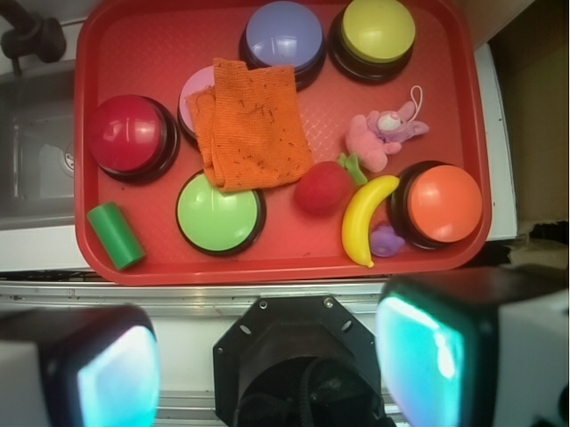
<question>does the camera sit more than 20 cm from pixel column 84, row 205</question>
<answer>yes</answer>
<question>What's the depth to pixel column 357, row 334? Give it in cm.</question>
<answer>The depth is 27.0 cm.</answer>
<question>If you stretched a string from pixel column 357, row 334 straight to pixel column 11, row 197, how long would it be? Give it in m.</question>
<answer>I get 0.379 m.</answer>
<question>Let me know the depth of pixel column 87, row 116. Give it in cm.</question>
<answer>It's 28.2 cm away.</answer>
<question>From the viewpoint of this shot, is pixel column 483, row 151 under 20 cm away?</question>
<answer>no</answer>
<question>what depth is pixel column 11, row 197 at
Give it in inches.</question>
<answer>Its depth is about 11.4 in.</answer>
